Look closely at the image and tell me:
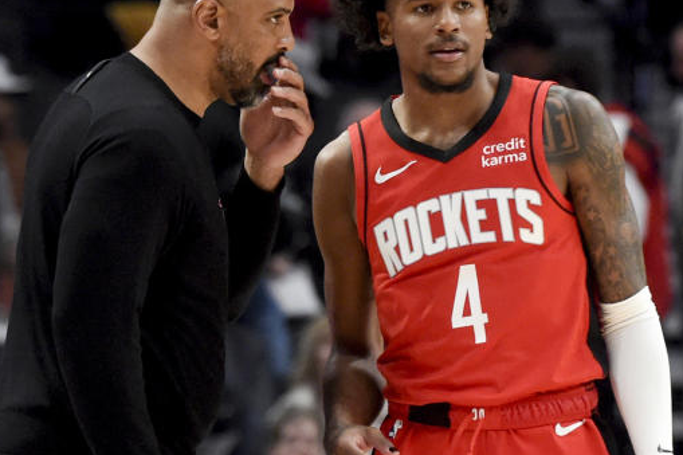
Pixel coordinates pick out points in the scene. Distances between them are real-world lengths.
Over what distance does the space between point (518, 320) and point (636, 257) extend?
0.33 metres

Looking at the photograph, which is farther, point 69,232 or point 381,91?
point 381,91

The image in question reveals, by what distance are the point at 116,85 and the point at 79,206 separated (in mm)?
440

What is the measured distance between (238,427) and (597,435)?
10028mm

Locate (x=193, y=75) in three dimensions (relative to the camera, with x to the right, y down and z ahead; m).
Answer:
(-0.29, -0.30, 7.66)

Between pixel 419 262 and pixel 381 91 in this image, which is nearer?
pixel 419 262

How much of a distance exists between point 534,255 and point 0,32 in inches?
509

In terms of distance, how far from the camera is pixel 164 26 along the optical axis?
25.2ft

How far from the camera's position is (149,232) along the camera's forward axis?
7.10 meters

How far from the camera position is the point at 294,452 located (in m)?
16.8

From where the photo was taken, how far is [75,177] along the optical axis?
722 centimetres

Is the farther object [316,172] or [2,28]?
[2,28]

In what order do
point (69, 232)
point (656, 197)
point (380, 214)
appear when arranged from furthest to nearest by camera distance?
point (656, 197)
point (380, 214)
point (69, 232)

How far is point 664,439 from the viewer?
815 cm

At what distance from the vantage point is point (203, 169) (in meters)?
7.41

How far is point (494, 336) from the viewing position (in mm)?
8112

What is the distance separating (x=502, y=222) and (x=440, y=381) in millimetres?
367

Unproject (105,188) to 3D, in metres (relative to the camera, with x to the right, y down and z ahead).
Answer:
(-0.43, -0.07, 7.07)

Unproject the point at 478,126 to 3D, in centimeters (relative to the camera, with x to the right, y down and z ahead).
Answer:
(30, -22, 835)

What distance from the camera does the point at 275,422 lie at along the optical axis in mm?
17199

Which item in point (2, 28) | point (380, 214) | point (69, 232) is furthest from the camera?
point (2, 28)

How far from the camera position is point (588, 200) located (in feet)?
27.0

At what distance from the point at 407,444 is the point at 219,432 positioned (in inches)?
418
